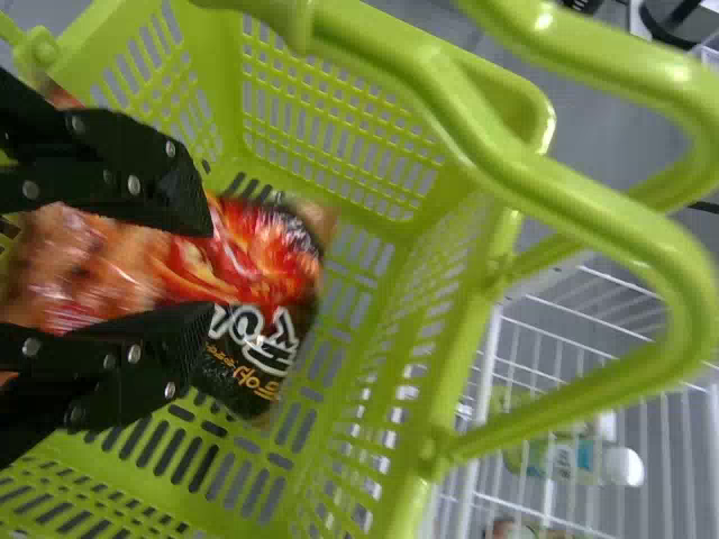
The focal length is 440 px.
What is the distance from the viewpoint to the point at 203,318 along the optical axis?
0.17 metres
